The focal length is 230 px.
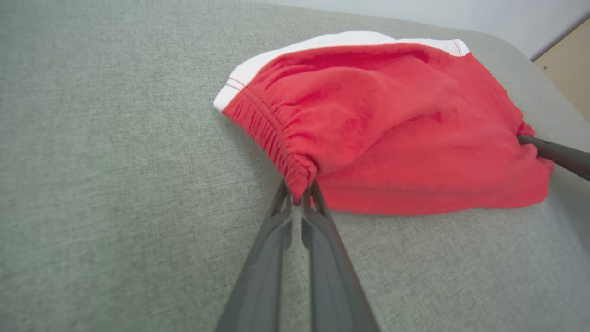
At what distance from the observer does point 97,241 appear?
88 millimetres

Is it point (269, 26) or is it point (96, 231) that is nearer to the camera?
point (96, 231)

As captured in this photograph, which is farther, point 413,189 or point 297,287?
point 413,189

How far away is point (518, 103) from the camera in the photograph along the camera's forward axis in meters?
0.258

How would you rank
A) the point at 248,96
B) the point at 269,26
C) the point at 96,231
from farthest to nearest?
the point at 269,26 > the point at 248,96 > the point at 96,231

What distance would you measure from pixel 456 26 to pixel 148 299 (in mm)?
808

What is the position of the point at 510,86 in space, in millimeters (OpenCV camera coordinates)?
(269, -91, 276)

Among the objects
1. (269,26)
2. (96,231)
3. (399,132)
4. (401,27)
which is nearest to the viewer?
(96,231)

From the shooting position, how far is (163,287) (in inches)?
3.40

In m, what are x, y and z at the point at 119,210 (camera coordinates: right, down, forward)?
(-0.074, 0.022, 0.095)

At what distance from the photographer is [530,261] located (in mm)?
147

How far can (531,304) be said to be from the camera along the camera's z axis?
0.132 meters

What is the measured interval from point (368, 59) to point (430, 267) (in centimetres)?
14.6

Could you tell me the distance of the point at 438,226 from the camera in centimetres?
13.6

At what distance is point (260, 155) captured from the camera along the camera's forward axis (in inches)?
4.89

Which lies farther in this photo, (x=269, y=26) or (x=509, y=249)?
(x=269, y=26)

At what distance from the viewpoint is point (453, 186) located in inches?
5.60

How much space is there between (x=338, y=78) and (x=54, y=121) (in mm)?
142

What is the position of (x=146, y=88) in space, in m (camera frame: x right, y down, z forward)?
(-0.085, -0.040, 0.128)

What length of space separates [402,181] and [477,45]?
0.346m

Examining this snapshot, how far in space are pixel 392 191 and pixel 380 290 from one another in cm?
5.2

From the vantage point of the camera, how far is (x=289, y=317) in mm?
93
